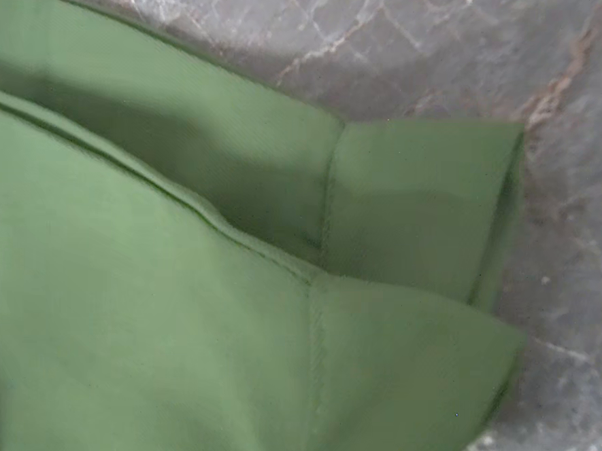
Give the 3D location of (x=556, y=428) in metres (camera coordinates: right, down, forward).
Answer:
(0.059, 0.044, 0.100)

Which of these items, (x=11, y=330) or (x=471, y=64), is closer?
(x=471, y=64)

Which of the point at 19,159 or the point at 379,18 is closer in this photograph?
the point at 379,18

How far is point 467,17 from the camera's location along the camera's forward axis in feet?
0.35

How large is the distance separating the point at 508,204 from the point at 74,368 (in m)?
0.14

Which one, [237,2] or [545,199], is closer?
[545,199]

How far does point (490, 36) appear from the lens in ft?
0.34

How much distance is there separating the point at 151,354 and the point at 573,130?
12.1cm

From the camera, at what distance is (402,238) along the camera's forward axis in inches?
4.29

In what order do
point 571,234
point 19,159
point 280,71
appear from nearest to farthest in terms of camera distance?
point 571,234
point 280,71
point 19,159

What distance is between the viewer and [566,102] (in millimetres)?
98

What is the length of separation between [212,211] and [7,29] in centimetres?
10.4

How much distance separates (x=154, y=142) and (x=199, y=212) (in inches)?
1.07

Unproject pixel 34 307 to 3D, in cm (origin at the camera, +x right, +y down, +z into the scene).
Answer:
(-9.1, 2.7, 15.5)

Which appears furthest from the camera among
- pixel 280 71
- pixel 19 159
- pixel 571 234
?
pixel 19 159

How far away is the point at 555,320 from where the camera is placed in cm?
10.0

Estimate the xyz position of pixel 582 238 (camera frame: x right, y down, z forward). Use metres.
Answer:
(0.060, 0.003, 0.097)

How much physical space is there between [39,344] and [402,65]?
0.14 metres

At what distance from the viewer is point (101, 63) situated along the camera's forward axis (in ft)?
0.49

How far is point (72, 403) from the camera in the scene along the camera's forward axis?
0.14 m

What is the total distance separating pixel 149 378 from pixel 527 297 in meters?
0.11

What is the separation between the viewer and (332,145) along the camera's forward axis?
118mm

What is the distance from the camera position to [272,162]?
12.4 cm
